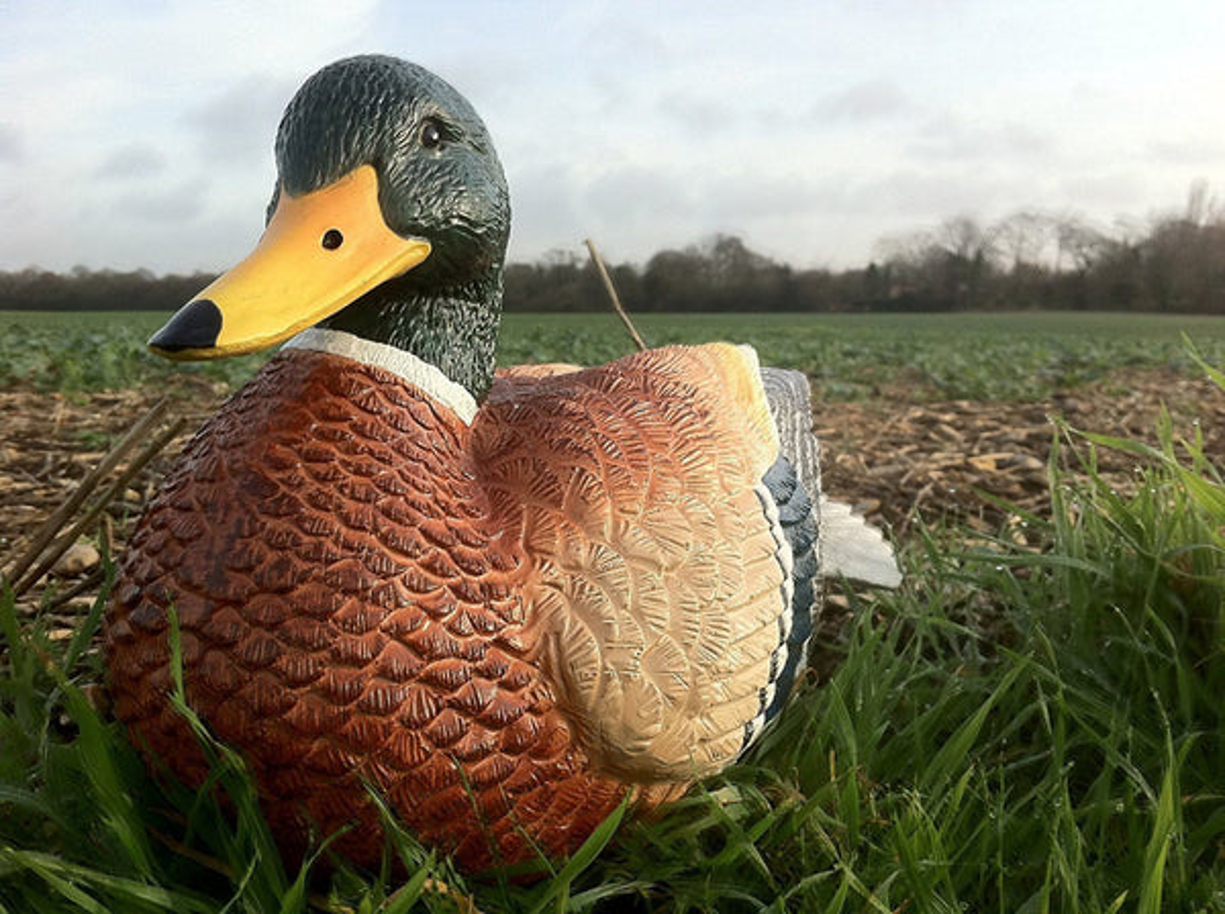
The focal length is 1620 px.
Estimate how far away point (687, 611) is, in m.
0.567
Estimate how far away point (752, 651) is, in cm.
59.0
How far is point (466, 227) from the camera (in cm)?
57.4
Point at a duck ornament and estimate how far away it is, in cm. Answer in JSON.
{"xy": [460, 523], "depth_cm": 55.3}
